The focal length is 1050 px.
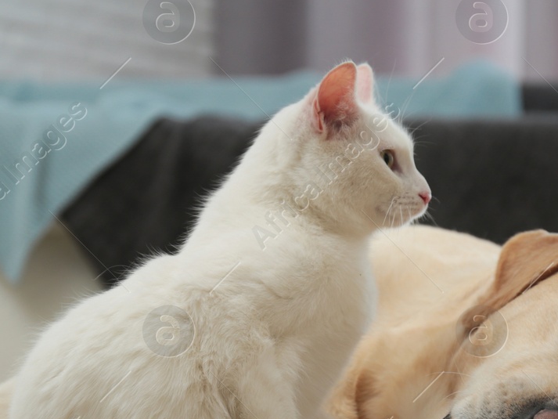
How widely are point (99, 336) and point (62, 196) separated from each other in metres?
1.52

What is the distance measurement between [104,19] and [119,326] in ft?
14.8

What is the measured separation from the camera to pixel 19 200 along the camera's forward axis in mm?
2726

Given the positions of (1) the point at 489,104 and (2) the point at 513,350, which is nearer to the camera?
(2) the point at 513,350

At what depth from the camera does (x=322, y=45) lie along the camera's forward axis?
578cm

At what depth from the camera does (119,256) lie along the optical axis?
274cm

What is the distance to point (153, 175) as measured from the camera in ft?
9.25

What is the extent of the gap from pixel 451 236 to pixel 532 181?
64 centimetres

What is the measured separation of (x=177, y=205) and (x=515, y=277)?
4.39 ft

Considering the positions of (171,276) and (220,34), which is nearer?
(171,276)

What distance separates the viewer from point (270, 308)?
128cm

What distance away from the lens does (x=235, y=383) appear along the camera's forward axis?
1248 mm

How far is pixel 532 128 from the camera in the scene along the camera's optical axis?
9.28 ft

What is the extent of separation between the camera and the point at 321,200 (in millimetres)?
1373

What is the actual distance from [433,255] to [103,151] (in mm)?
1091

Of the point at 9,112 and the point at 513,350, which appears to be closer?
the point at 513,350

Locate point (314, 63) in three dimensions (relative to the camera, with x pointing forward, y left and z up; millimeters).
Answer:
(5786, -195, 808)

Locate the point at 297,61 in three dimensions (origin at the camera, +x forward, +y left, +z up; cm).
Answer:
(587, -10, 83)

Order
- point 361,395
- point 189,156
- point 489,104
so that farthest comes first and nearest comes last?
point 489,104 → point 189,156 → point 361,395

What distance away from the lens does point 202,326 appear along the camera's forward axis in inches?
49.2

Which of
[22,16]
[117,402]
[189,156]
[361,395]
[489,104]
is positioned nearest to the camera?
[117,402]

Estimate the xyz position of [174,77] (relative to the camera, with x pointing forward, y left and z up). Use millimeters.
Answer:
(5733, 569, 715)

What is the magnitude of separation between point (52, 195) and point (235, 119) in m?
0.54
